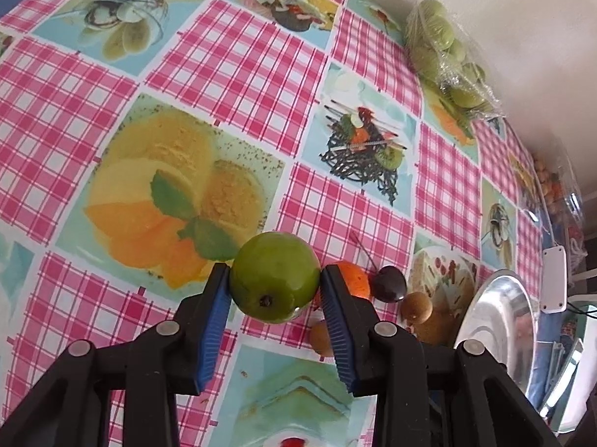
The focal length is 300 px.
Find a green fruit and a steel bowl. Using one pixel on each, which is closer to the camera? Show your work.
Green fruit: at (273, 276), depth ≈ 10.3 cm
Steel bowl: at (497, 319), depth ≈ 26.6 cm
Comparison: 10.3 < 26.6
Closer: green fruit
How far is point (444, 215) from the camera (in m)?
0.272
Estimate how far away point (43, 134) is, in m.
0.151
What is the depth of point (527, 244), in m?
0.350
